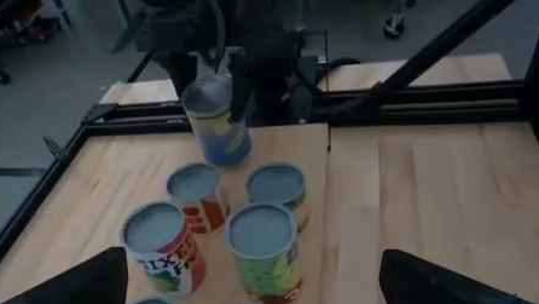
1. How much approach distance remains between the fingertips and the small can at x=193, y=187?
Looks like 33.4cm.
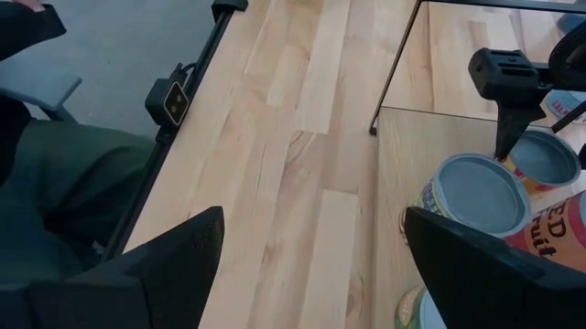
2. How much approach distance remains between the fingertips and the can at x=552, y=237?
Looks like 9.8cm.
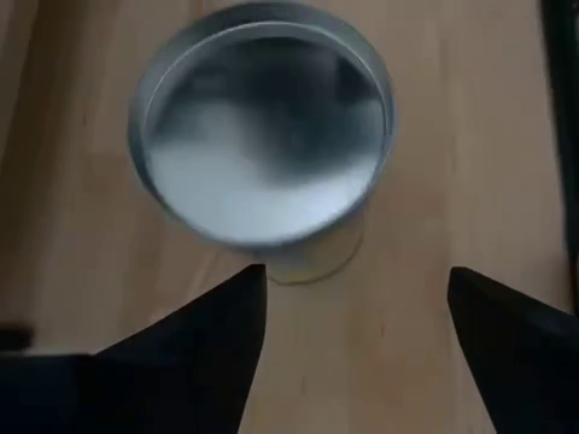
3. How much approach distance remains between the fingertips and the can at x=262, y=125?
Looks like 1.2cm.
